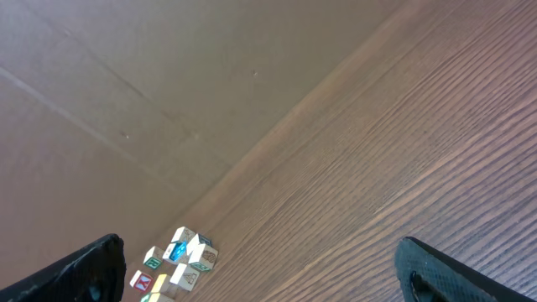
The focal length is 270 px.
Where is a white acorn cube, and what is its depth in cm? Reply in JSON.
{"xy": [185, 275], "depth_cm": 42.8}
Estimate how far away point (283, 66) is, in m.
0.564
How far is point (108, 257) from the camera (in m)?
0.082
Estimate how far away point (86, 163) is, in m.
0.612
